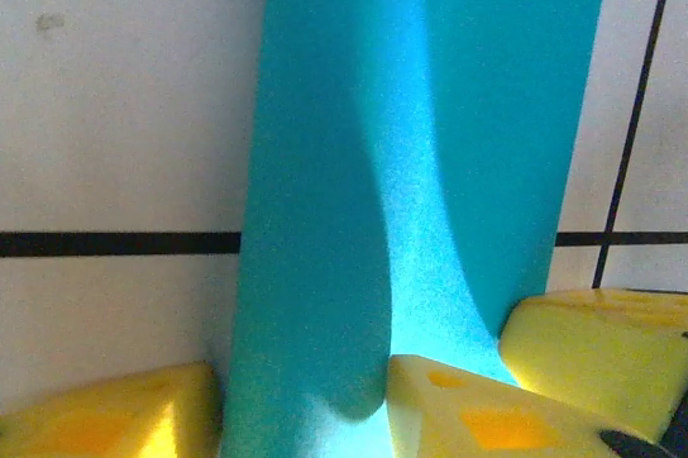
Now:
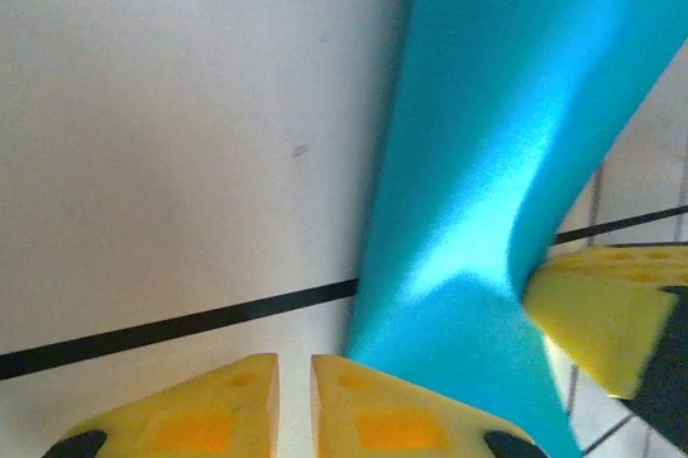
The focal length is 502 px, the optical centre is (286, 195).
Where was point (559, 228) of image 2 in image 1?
[558, 226]
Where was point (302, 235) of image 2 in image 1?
[58, 148]
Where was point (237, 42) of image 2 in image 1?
out of view
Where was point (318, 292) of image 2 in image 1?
[89, 239]
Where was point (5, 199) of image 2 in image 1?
out of view
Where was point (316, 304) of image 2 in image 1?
[86, 256]
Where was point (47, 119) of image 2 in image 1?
out of view
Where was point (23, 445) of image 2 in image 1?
out of view
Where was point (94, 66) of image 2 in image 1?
out of view
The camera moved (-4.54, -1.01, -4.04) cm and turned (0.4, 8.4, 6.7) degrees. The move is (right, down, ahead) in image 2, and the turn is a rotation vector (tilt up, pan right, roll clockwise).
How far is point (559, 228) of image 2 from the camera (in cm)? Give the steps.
Match in image 1: (558, 226)
Lens distortion: small
With the camera's turn undone = (558, 226) rotated by (-0.4, -8.4, -6.7) degrees = (471, 202)
Parallax in x = 471 − 559 = -88 px
Pixels from centre = 471 − 286 = 185 px
Depth = (focal length × move right − pixels from centre × move ahead) / parallax = (502 × (-4.54) − 185 × (-4.04)) / (-88) = (-2279.08 − (-747.4)) / (-88) = -1531.68 / (-88) = 17.4 cm
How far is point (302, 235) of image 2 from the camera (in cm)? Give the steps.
Match in image 1: (58, 148)
Lens distortion: small
With the camera's turn undone = (58, 148) rotated by (-0.4, -8.4, -6.7) degrees = (-42, 181)
Parallax in x = -42 − 302 = -344 px
Pixels from centre = -42 − 286 = -328 px
Depth = (focal length × move right − pixels from centre × move ahead) / parallax = (502 × (-4.54) − (-328) × (-4.04)) / (-344) = (-2279.08 − 1325.12) / (-344) = -3604.2 / (-344) = 10.5 cm
